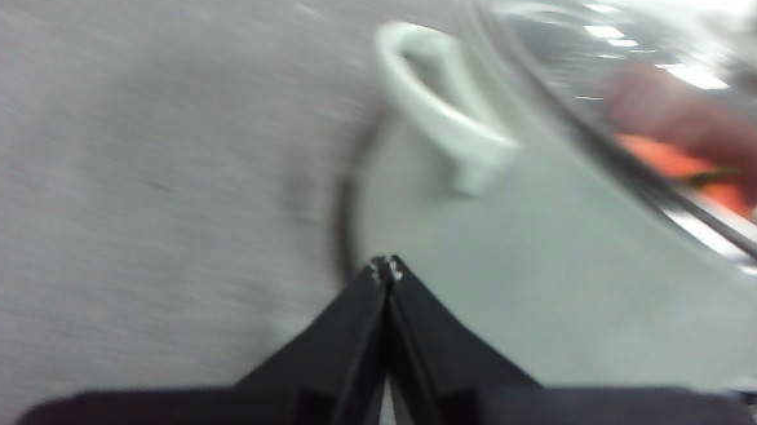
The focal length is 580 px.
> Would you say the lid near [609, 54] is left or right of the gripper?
right
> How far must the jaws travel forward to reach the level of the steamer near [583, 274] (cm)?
~4.1 cm
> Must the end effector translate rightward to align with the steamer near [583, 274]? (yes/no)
yes
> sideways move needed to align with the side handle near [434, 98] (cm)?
1.6 cm to the right
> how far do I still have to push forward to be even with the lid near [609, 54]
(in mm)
~231 mm
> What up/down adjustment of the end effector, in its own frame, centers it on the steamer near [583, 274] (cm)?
2.5 cm down
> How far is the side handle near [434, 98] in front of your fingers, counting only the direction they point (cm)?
~6.8 cm
